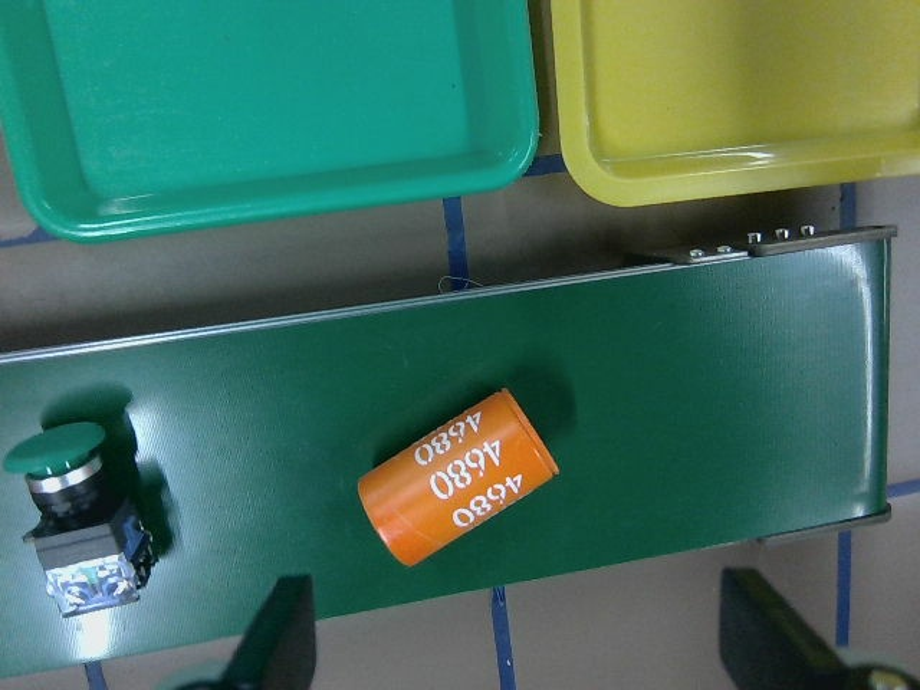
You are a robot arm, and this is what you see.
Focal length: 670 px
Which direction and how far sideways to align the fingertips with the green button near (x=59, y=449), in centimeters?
Left by 17.9 cm.

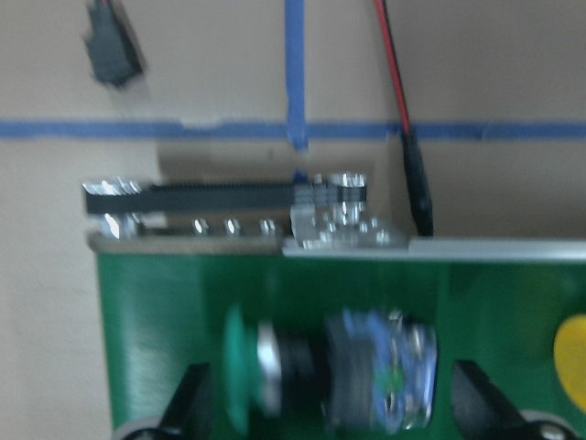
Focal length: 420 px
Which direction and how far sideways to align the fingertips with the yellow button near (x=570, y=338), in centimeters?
Right by 10.5 cm.

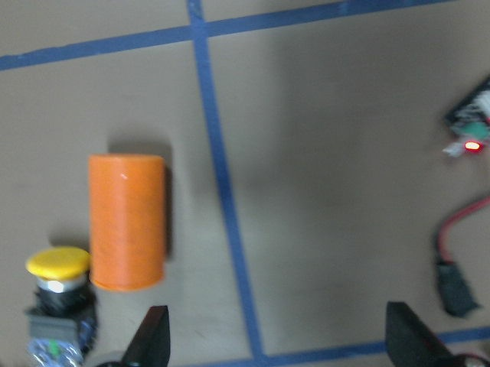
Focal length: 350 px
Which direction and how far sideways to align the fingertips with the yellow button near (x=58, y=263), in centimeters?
Left by 14.0 cm.

